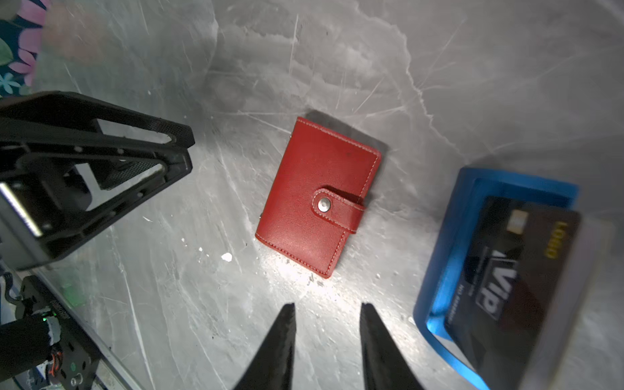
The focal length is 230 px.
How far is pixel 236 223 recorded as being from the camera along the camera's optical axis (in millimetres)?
231

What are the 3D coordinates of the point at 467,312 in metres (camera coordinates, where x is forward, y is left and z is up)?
(0.128, -0.091, -0.064)

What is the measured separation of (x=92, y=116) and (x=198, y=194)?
10.6 centimetres

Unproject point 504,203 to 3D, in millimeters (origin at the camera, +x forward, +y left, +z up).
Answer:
(120, -108, -4)

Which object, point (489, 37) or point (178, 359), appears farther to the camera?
point (178, 359)

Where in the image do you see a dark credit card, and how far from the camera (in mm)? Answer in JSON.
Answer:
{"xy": [511, 270], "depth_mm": 108}

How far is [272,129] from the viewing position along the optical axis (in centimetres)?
21.2

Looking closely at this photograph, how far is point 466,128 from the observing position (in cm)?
14.8

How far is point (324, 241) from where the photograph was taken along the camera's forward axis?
0.178 m

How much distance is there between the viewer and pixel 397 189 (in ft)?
0.550

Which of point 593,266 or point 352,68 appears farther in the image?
point 352,68

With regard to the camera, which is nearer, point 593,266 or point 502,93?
point 593,266

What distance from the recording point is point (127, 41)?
300mm

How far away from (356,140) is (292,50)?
10.0cm

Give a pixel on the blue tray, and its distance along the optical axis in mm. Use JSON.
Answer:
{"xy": [445, 257], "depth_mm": 143}

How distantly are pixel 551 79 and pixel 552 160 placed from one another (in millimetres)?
47

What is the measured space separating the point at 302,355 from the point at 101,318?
11.66 inches

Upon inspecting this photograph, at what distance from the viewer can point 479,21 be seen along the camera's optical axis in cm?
14.2

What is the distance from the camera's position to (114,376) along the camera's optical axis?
31.3cm
